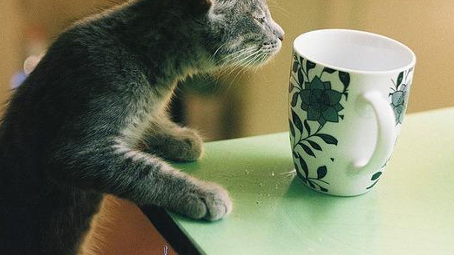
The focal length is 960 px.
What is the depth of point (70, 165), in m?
0.65
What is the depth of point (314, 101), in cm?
65.4
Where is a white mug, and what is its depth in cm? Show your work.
Position in the image: (346, 107)
Opposite edges: (332, 194), (357, 31)
Size in pixels = √((357 − 332)² + (194 − 31)²) = 165 px
Real size ≈ 11.3 cm
Depth = focal length × real size ÷ size in pixels = 960 × 11.3 ÷ 165 = 65.7 cm
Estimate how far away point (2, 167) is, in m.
0.69
